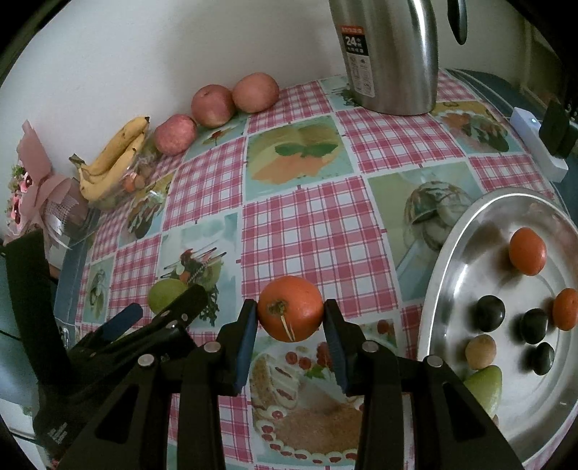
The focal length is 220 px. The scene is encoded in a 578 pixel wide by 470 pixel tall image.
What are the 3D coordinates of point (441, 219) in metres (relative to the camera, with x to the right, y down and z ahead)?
(0.128, -0.024, 0.152)

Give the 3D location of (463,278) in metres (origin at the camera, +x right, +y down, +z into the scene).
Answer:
(0.130, 0.022, 0.125)

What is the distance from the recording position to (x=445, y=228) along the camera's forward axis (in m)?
0.148

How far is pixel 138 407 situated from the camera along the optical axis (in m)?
0.041

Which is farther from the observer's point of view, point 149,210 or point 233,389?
point 149,210

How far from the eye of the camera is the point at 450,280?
11.9cm

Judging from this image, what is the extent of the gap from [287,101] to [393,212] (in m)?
0.255

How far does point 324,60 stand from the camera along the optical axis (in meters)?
0.274

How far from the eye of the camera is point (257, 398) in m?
0.144

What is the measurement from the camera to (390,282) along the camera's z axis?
149mm

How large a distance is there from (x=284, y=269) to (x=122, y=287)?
0.245 meters

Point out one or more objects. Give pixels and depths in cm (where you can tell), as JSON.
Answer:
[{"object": "orange fruit", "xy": [291, 309], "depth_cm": 10.2}, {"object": "round tray", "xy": [452, 253], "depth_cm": 11.1}, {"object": "jug", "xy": [394, 54]}]

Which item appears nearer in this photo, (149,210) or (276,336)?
(276,336)

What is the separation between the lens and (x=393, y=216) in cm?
16.8

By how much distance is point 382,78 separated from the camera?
0.589 ft

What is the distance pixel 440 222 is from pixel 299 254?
0.123 m

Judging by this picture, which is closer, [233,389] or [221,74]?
[233,389]

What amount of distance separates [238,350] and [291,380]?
9.3 cm
